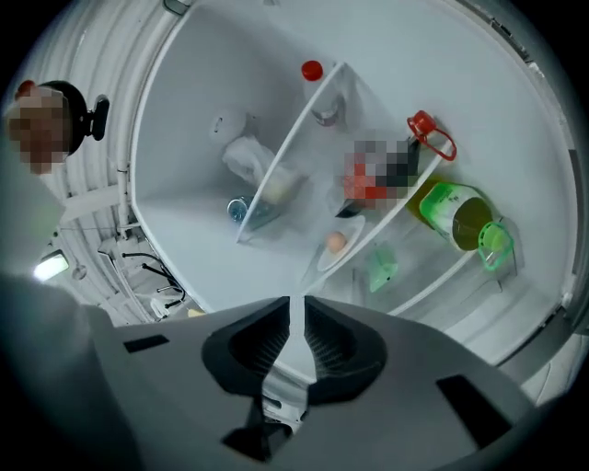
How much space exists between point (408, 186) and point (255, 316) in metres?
0.261

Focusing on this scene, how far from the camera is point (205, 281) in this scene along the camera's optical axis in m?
0.214

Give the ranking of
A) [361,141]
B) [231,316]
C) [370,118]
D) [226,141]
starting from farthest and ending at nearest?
[361,141] > [226,141] > [370,118] > [231,316]

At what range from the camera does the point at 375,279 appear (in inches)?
13.40

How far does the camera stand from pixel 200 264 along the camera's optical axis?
0.758 ft

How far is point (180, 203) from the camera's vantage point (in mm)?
300

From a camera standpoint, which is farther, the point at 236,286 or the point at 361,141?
the point at 361,141

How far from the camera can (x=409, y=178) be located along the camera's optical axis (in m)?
0.172

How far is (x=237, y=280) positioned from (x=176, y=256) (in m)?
0.127

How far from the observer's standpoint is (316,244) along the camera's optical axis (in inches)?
20.51

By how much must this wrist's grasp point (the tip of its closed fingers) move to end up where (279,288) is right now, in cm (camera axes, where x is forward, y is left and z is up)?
(18.8, 2.7, -7.1)

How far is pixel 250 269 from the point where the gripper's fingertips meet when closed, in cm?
20.6

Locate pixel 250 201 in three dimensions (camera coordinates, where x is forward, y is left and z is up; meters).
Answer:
(0.324, 0.106, 0.077)

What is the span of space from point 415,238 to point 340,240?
33.4cm

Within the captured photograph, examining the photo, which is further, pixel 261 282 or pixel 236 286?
pixel 261 282

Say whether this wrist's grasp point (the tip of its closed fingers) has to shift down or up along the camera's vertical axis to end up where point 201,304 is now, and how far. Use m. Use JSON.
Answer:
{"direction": "down", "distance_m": 0.067}

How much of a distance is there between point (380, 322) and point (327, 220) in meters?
0.450

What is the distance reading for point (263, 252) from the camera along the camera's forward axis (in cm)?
34.7

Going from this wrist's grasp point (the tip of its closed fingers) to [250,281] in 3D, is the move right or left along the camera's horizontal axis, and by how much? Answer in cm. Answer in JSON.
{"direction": "left", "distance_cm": 8.3}

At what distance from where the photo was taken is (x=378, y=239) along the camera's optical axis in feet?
1.489

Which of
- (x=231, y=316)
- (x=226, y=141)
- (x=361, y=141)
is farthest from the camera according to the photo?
(x=361, y=141)

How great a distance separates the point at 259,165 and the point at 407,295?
61.8 cm

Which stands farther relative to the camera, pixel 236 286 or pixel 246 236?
pixel 246 236

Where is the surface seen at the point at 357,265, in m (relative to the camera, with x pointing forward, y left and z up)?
(0.509, -0.246, -0.129)

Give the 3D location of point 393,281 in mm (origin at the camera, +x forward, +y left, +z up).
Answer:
(455, -382, -191)

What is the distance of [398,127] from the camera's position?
195mm

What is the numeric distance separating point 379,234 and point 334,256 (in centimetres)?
28.5
